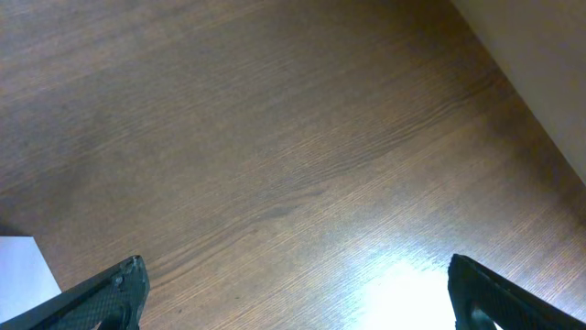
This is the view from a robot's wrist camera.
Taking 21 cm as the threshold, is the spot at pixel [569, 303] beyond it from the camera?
yes
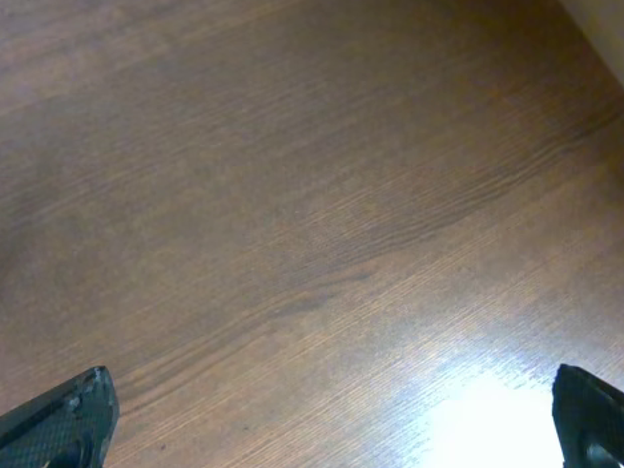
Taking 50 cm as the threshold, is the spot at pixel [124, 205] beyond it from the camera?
no
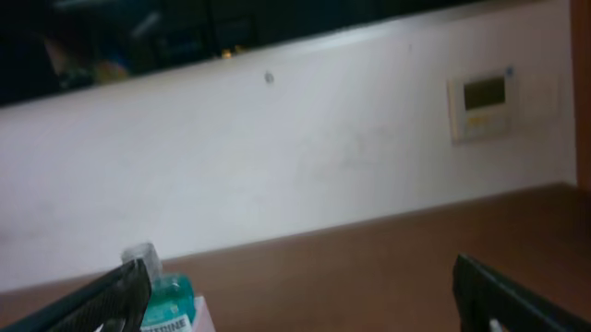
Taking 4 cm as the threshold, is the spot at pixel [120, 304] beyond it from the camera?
yes
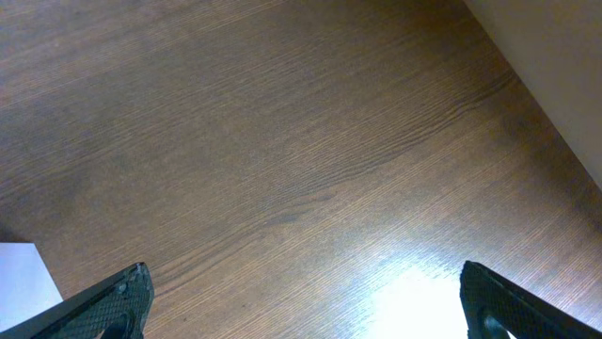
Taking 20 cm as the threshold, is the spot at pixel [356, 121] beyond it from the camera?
yes
